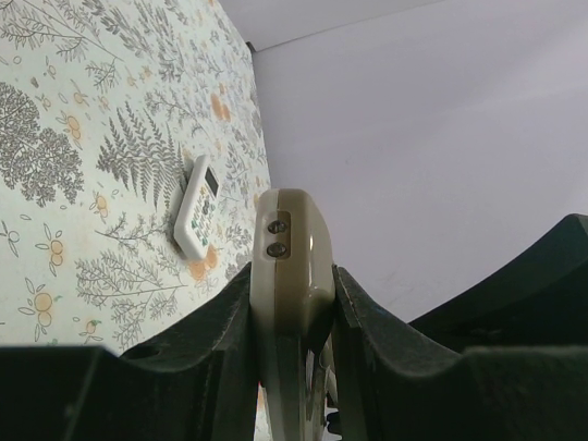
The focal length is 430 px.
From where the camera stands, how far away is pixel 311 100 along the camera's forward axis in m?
0.913

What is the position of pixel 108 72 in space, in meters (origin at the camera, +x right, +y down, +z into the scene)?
(-0.159, -0.126, 0.366)

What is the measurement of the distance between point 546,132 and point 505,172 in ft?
0.346

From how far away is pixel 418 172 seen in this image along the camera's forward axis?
835mm

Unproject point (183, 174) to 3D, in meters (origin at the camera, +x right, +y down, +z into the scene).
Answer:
(-0.121, -0.050, 0.472)

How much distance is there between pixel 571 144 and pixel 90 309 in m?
0.834

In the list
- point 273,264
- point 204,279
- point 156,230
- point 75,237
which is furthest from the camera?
point 204,279

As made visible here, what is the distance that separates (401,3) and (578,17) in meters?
0.338

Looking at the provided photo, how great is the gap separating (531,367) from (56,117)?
1.075ft

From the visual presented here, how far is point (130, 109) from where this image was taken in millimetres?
390

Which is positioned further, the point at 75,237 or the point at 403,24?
the point at 403,24

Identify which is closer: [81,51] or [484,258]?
[81,51]

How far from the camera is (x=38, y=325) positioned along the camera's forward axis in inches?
9.62

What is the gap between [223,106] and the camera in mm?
658

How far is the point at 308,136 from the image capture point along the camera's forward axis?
901mm

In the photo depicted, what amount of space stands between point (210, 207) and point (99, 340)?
208mm

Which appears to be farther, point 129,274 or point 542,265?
point 129,274

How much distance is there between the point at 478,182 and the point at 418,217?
0.425 ft

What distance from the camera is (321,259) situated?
0.383ft

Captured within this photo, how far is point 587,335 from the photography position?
149mm

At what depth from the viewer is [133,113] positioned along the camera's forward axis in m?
0.393

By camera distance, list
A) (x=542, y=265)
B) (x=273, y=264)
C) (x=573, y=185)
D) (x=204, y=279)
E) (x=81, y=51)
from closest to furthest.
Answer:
1. (x=273, y=264)
2. (x=542, y=265)
3. (x=81, y=51)
4. (x=204, y=279)
5. (x=573, y=185)

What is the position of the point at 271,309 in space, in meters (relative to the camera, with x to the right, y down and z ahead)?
(-0.005, 0.021, 0.102)
